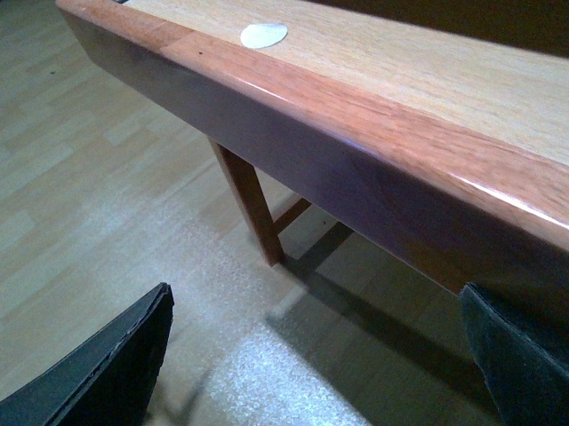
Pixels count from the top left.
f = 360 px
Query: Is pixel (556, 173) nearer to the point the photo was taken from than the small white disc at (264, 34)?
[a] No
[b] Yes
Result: [b] Yes
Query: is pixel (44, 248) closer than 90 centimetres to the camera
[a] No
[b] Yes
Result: [a] No
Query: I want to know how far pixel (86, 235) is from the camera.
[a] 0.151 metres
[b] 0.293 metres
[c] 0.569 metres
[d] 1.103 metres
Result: [d] 1.103 metres
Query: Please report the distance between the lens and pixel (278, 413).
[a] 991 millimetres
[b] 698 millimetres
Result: [b] 698 millimetres
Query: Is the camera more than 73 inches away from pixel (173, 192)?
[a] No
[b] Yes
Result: [a] No
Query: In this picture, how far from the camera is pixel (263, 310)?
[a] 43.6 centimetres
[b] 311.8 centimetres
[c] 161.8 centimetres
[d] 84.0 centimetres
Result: [d] 84.0 centimetres
